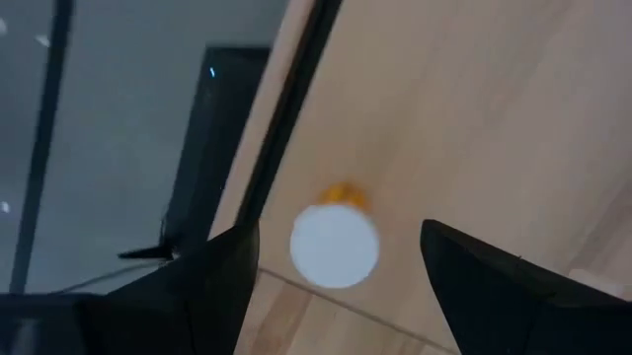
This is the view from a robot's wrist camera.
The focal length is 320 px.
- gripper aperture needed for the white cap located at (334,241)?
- About 0.044m.
